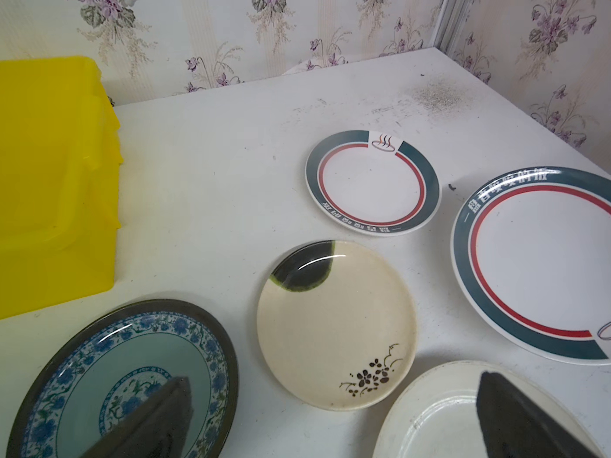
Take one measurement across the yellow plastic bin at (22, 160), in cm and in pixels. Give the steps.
Physical size ≈ 24.4 cm
Opposite edges: (21, 60), (21, 312)
Size in the image = 312 - 60 = 252 px
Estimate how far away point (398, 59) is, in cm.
63.0
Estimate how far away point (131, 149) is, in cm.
39.1
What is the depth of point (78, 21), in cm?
39.1
